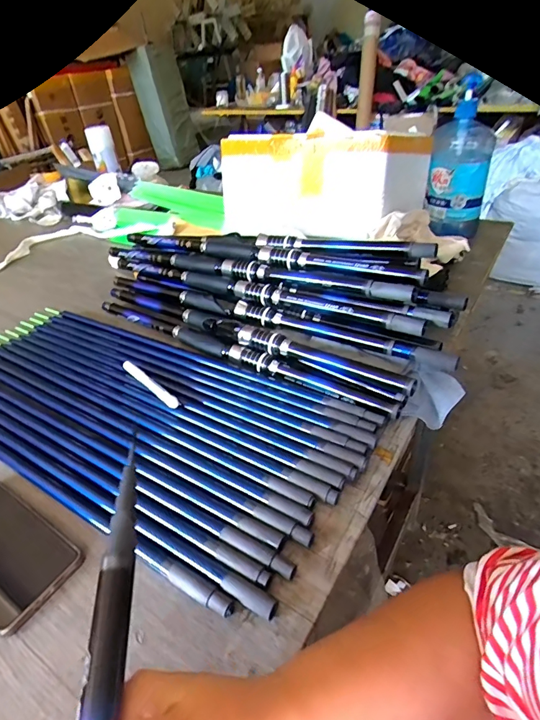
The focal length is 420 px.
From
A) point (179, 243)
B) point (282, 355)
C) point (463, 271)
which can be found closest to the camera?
point (282, 355)

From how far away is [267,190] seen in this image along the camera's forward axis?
0.778m

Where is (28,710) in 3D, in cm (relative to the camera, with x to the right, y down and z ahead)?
(-16.5, 23.9, 28.5)

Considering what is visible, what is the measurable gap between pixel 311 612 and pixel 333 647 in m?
0.053

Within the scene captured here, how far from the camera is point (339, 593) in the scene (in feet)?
2.885

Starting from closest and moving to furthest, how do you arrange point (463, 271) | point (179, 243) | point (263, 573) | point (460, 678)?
point (460, 678) → point (263, 573) → point (179, 243) → point (463, 271)

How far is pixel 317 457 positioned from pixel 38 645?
0.272m

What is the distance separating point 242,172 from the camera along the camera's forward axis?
79.0 centimetres

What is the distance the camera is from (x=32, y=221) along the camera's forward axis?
1158 mm

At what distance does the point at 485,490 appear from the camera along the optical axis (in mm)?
1316

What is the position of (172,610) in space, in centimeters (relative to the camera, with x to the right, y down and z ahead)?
(-7.6, 19.6, 32.6)

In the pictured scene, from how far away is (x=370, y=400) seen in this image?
46.2 centimetres

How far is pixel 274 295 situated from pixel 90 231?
71.2 cm

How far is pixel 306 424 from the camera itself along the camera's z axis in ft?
1.490

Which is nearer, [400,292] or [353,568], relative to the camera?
[400,292]

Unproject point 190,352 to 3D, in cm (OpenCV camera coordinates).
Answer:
(-11.1, -1.0, 58.6)

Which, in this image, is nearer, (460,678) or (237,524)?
(460,678)

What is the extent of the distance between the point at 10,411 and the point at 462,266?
74.7 cm

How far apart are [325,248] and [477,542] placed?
101.8 cm

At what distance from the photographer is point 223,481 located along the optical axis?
405 mm

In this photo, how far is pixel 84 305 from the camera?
737mm

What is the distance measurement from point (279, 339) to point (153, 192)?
77.4 cm

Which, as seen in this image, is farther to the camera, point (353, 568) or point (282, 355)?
point (353, 568)
